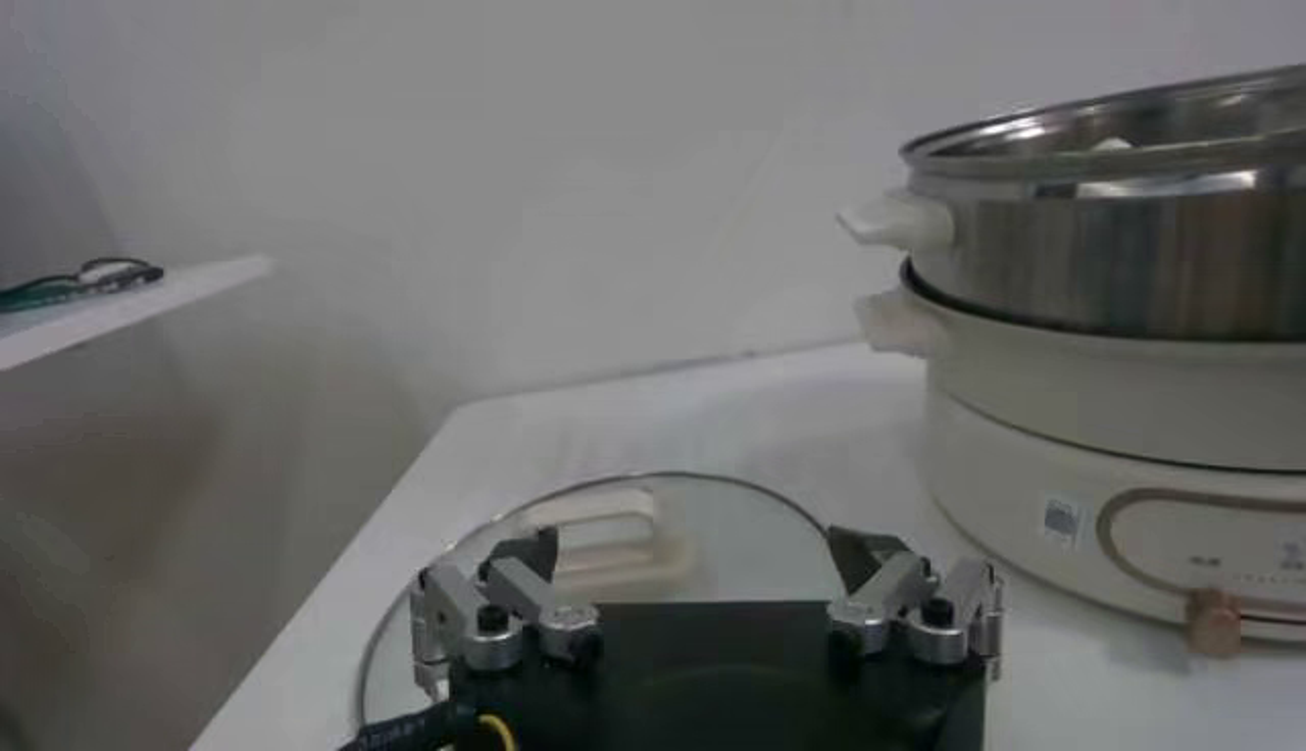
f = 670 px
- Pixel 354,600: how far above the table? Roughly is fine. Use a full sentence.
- Pixel 354,600 is 0mm above the table.
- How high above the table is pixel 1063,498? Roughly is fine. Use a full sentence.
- Relative to the table, the height of pixel 1063,498 is 63mm.
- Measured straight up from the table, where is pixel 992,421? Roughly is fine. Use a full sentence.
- Pixel 992,421 is 88mm above the table.
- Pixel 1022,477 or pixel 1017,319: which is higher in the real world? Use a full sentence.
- Of pixel 1022,477 and pixel 1017,319, pixel 1017,319 is higher.
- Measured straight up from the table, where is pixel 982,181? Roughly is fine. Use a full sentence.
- Relative to the table, the height of pixel 982,181 is 208mm.
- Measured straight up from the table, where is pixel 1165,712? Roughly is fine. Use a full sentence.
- Pixel 1165,712 is 0mm above the table.
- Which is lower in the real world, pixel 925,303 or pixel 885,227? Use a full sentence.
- Of pixel 925,303 and pixel 885,227, pixel 925,303 is lower.
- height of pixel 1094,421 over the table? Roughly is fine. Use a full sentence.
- Relative to the table, the height of pixel 1094,421 is 105mm.
